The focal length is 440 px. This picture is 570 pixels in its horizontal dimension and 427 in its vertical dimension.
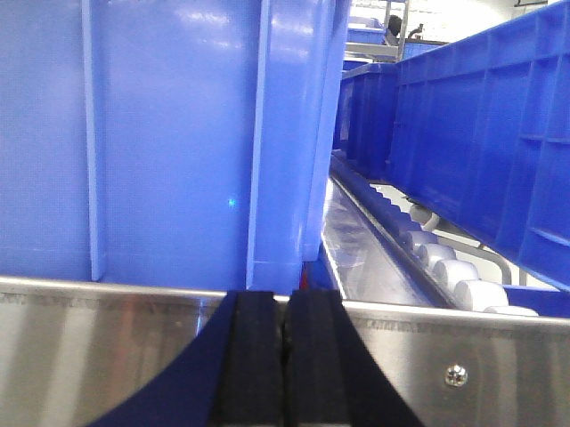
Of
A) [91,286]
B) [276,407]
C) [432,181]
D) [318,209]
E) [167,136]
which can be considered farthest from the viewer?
[432,181]

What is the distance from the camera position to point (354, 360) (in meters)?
0.082

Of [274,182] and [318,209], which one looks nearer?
[274,182]

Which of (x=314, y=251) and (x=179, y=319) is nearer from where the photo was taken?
(x=179, y=319)

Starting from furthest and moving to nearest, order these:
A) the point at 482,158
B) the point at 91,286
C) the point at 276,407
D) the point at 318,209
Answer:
the point at 482,158 → the point at 318,209 → the point at 91,286 → the point at 276,407

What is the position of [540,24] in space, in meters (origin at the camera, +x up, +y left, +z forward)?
(0.099, -0.155, 0.257)

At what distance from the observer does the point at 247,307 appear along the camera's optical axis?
102 mm

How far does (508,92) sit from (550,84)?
39 millimetres

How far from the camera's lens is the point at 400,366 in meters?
0.156

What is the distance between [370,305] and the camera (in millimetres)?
182

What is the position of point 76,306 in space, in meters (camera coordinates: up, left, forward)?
(-0.045, 0.078, 0.177)

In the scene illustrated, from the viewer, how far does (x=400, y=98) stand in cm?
53.4

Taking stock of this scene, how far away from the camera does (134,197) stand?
19.1 centimetres

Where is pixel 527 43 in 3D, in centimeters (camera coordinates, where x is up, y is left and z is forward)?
(9.3, -15.6, 27.2)

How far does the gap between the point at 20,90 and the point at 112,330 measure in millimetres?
105

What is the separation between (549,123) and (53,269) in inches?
10.61

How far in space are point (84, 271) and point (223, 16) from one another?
12.6cm

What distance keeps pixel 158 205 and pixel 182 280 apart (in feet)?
0.131

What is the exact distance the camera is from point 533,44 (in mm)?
266

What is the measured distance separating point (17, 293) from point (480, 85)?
1.064 feet

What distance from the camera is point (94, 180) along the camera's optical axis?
18.3 centimetres

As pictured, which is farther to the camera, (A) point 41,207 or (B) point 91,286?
(A) point 41,207

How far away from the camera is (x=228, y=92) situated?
17.7cm
